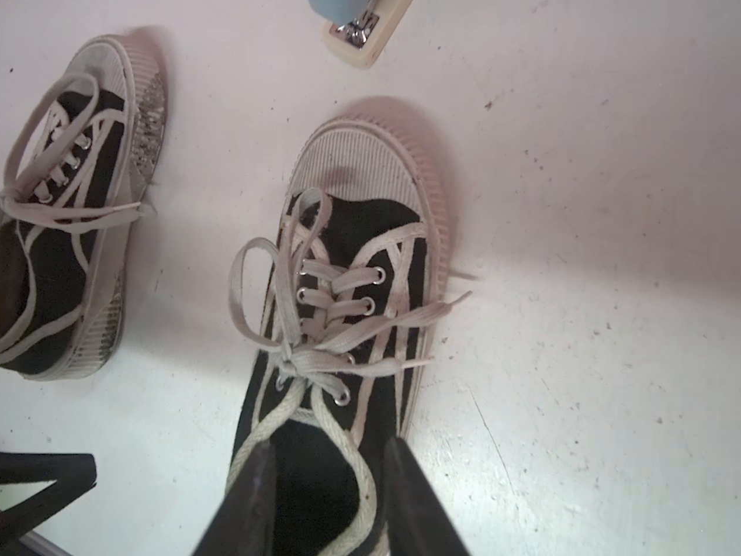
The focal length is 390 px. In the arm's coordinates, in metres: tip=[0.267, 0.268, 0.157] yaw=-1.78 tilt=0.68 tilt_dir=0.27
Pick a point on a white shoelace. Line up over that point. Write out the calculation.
White shoelace: pixel (73, 219)
Where the gripper would land: (417, 368)
Error right in the image ≈ -0.222 m
Error up in the image ≈ 0.083 m
Image right, in the arm's axes = (cos(yaw), sin(yaw)) = (cos(-1.78), sin(-1.78)) = (-0.208, -0.978)
Image up, in the arm's axes = (-sin(yaw), cos(yaw)) = (0.978, -0.208)
Move = error right × image right + error up × image up = -0.222 × (-0.208, -0.978) + 0.083 × (0.978, -0.208) = (0.127, 0.200) m
New position = tip + move = (0.267, 0.268) + (0.127, 0.200) = (0.394, 0.468) m
Length of the move = √(0.127² + 0.200²) = 0.237 m
Lined up already (within 0.02 m)? 0.237 ≥ 0.02, so no
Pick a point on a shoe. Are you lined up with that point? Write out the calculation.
Shoe: pixel (45, 261)
Where the gripper would land: (417, 368)
Error right in the image ≈ -0.232 m
Error up in the image ≈ 0.056 m
Image right, in the arm's axes = (cos(yaw), sin(yaw)) = (cos(-1.78), sin(-1.78)) = (-0.208, -0.978)
Image up, in the arm's axes = (-sin(yaw), cos(yaw)) = (0.978, -0.208)
Move = error right × image right + error up × image up = -0.232 × (-0.208, -0.978) + 0.056 × (0.978, -0.208) = (0.103, 0.215) m
New position = tip + move = (0.267, 0.268) + (0.103, 0.215) = (0.370, 0.483) m
Length of the move = √(0.103² + 0.215²) = 0.238 m
Lined up (within 0.02 m)? 0.238 ≥ 0.02, so no
